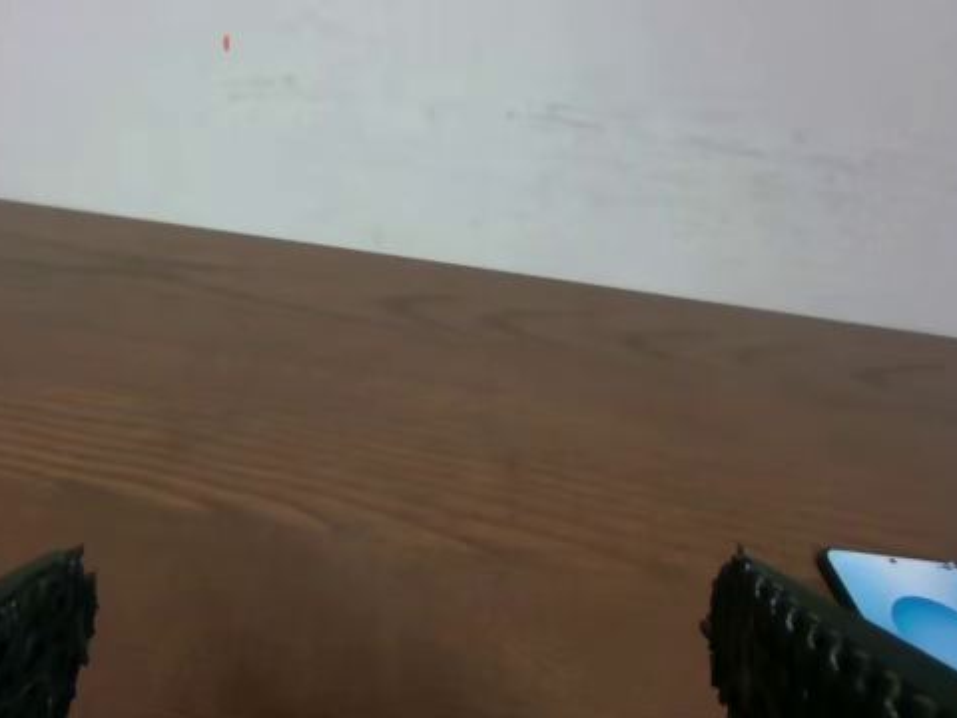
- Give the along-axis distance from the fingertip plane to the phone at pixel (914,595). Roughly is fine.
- Still 17 cm.
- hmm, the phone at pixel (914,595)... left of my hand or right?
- Right, that's it.
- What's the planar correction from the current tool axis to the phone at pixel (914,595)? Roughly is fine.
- Move 25 cm right and 17 cm down.
